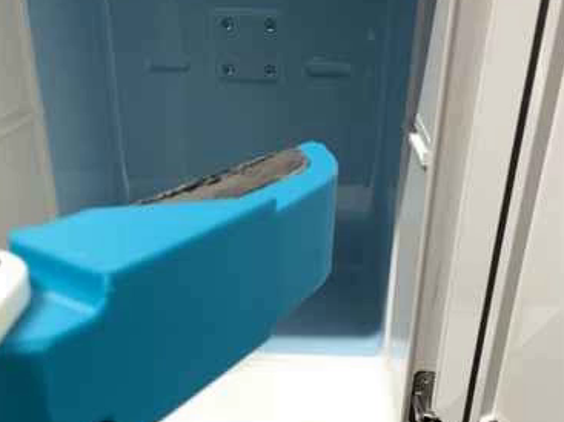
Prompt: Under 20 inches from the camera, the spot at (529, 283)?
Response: yes

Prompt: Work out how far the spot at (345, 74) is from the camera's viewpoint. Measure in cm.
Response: about 49.6 centimeters

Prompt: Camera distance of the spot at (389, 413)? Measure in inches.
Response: about 14.8 inches

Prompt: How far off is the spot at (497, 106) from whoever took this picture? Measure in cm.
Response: about 26.4 centimeters

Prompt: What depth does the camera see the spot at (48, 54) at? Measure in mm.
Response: about 388 millimeters

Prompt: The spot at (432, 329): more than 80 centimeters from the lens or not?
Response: no

